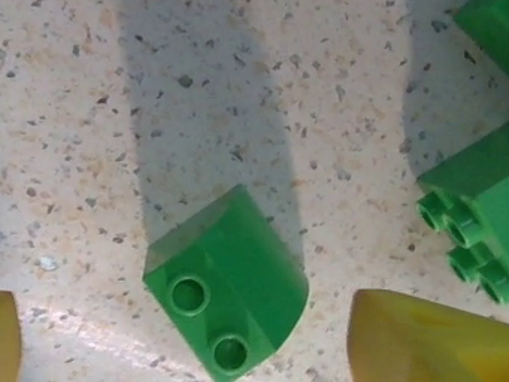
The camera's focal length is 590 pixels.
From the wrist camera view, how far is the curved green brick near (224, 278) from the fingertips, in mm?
20 millimeters
